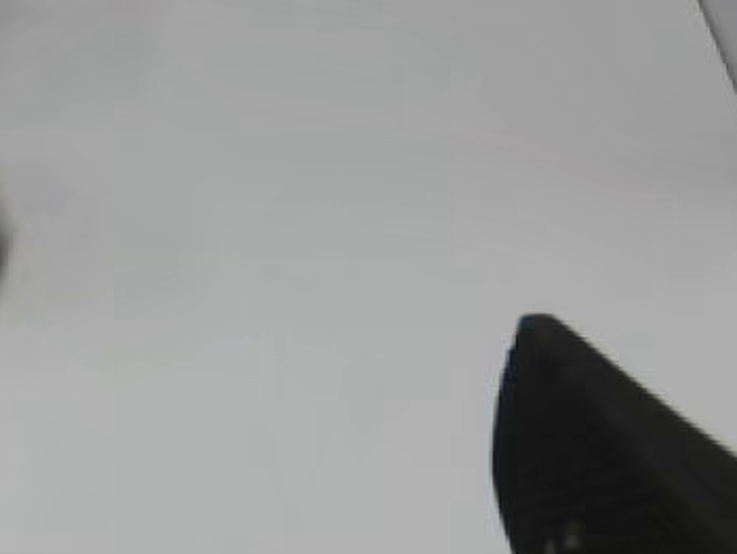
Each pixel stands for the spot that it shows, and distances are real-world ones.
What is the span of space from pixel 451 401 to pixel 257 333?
0.225 ft

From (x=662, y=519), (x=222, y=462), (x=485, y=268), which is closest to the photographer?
(x=662, y=519)

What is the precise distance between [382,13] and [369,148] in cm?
8.2

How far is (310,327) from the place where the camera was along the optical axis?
361mm

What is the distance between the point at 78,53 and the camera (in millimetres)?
417

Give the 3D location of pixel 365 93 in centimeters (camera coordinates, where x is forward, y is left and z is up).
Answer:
(42.9, 0.1, 7.6)

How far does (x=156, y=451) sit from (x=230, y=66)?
0.577 feet

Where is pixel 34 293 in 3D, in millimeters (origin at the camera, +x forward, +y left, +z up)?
(349, 115, -6)

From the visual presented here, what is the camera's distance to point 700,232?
0.417 metres

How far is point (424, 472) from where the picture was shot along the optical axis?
0.339m

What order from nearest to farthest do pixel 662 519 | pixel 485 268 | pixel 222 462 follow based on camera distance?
1. pixel 662 519
2. pixel 222 462
3. pixel 485 268

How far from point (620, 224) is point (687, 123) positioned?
0.069 metres

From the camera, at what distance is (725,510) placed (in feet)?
0.276

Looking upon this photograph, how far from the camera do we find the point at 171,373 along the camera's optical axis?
341mm

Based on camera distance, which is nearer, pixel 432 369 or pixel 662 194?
pixel 432 369

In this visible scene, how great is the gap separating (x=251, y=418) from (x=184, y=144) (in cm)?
11.9

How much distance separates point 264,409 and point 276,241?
68mm

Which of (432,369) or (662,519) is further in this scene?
(432,369)

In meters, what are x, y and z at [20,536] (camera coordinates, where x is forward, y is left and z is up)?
(0.303, 0.103, -0.076)

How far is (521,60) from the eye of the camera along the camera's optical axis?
0.456 meters

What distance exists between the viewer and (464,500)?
13.28 inches

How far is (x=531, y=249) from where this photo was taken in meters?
0.398

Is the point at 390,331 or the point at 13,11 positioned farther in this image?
the point at 13,11
